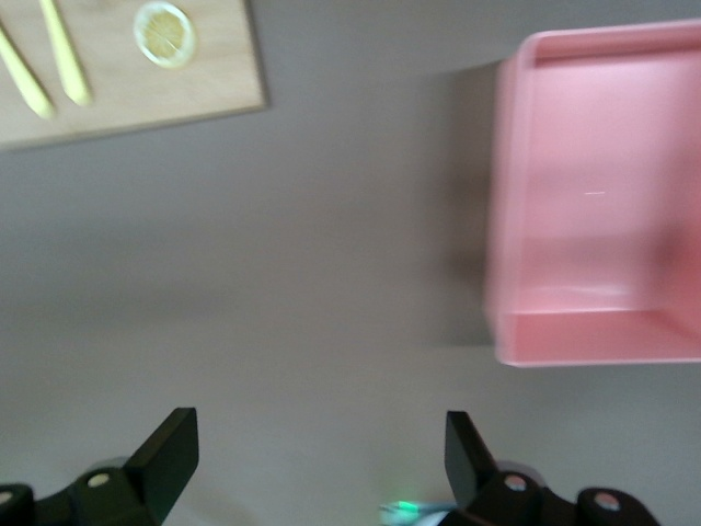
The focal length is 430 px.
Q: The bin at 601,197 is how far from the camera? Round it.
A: About 19 inches from the camera.
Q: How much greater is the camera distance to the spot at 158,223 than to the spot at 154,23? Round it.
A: Looks like 4 inches.
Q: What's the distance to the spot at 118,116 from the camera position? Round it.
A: Estimated at 18 inches.
